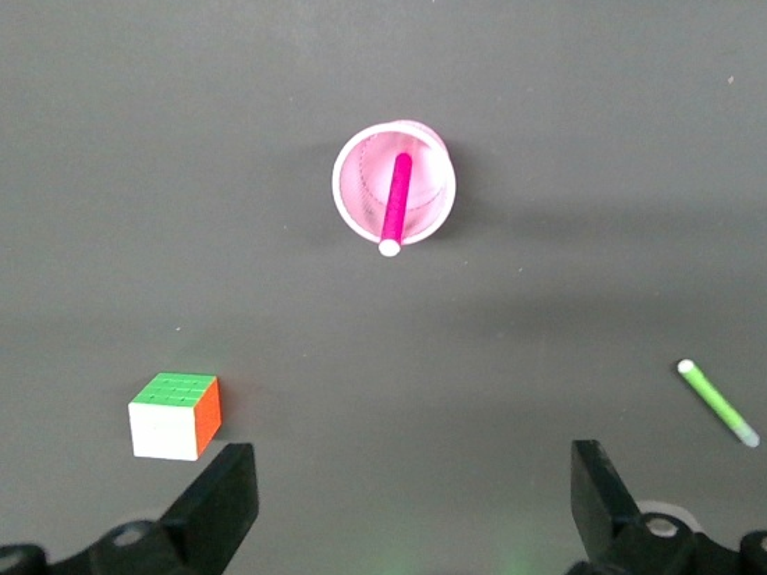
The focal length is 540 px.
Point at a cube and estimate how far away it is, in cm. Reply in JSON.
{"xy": [174, 414], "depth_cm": 50.6}
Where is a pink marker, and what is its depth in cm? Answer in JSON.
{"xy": [397, 203], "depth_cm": 41.5}
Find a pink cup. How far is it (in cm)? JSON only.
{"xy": [364, 197], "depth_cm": 47.2}
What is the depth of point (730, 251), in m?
0.517
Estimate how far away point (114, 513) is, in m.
0.618
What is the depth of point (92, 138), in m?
0.479
